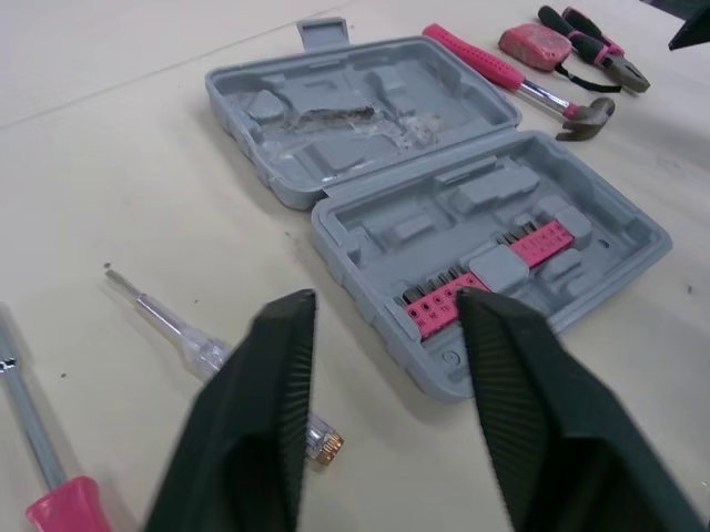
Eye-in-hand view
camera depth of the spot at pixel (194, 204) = 0.237 m
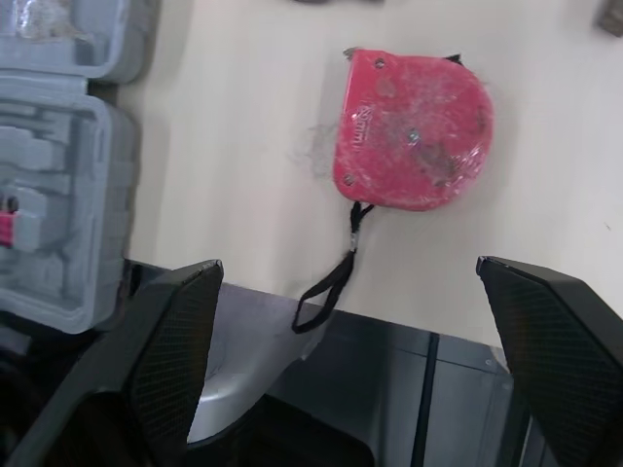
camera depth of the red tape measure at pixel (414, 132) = 0.143 m
